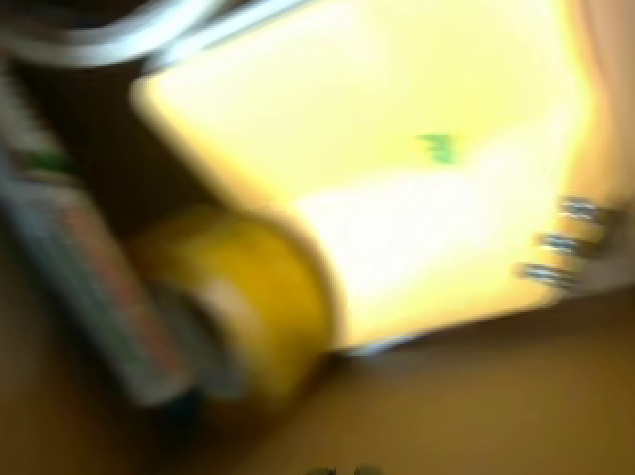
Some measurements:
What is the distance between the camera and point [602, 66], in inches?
roughly 4.4 in

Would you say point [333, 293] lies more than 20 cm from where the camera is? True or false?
false

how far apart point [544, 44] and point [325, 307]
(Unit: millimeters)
roughly 76 mm

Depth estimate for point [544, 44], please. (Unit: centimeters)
roughly 11.1 cm

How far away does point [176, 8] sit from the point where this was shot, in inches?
roughly 4.9 in

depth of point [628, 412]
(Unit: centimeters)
roughly 11.6 cm

